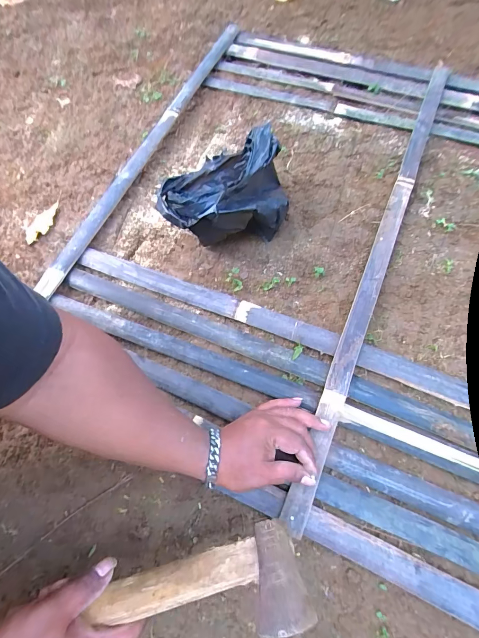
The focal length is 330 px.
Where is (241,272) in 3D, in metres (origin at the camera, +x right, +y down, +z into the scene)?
(0.003, -0.077, 0.548)

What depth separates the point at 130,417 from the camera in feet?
0.992

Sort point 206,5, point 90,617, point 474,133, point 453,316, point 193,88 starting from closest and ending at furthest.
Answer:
point 90,617 → point 453,316 → point 474,133 → point 193,88 → point 206,5

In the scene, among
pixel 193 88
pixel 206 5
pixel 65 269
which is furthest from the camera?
pixel 206 5

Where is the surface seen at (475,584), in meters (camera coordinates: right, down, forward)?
(0.258, 0.290, 0.361)

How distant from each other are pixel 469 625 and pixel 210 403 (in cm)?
36.1

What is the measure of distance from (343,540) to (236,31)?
972 millimetres

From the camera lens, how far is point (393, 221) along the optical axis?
1.720 ft

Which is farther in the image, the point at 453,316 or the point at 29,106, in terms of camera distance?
the point at 29,106

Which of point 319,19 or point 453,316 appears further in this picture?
point 319,19

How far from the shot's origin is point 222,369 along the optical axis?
467mm

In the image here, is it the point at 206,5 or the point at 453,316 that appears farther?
the point at 206,5

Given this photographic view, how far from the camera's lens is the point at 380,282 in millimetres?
493

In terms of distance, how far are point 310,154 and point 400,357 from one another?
16.35 inches

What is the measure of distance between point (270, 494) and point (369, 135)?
25.47 inches

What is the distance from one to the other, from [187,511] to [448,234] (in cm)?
56.6

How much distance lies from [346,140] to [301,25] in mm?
407

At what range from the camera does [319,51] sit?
743 mm

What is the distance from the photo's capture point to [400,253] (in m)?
0.531

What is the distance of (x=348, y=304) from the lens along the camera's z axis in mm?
513

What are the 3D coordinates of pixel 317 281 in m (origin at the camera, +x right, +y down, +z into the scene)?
(0.126, -0.061, 0.534)

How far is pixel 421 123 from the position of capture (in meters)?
0.601

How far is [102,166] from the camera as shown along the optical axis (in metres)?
0.659
